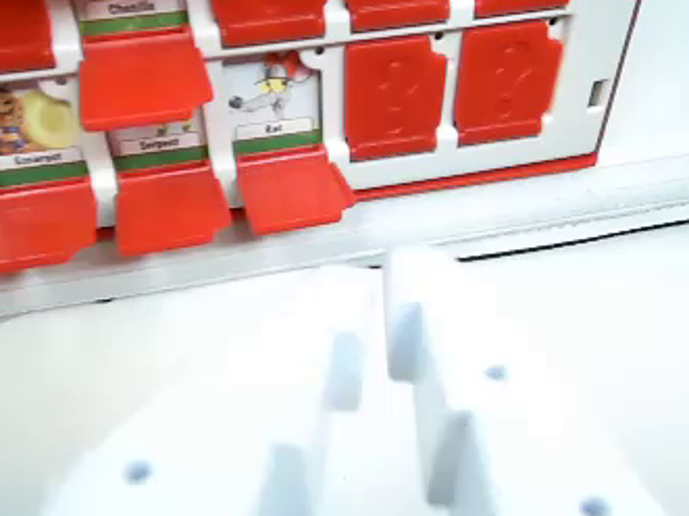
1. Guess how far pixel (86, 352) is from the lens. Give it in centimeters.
Approx. 21.2 centimeters.
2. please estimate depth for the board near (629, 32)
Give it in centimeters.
Approx. 19.5 centimeters.
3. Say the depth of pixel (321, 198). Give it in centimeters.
Approx. 18.1 centimeters.
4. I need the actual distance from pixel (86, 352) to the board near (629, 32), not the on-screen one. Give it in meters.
Approx. 0.178 meters.
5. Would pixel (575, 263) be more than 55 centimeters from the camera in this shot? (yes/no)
No.
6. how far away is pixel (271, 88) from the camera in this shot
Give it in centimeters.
Approx. 18.7 centimeters.
